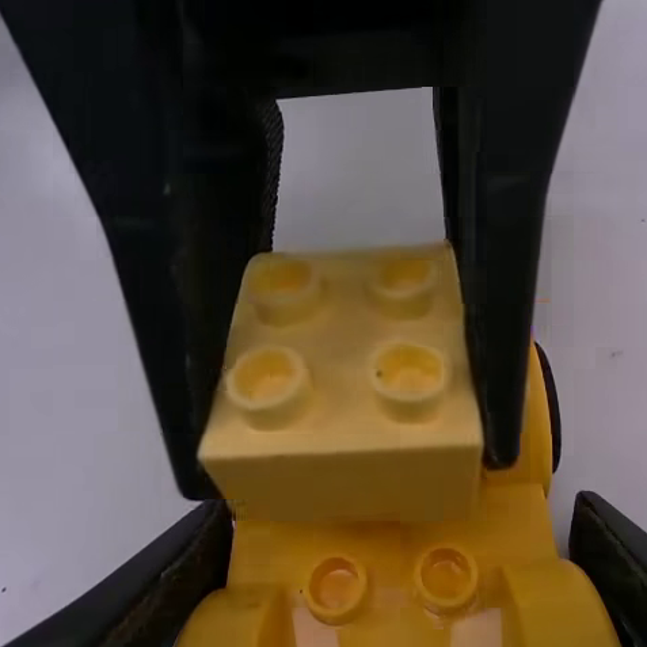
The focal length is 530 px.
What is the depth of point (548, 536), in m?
0.081
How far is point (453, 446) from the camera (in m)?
0.063
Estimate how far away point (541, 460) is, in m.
0.087
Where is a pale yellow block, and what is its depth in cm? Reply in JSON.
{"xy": [346, 475], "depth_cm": 6.7}
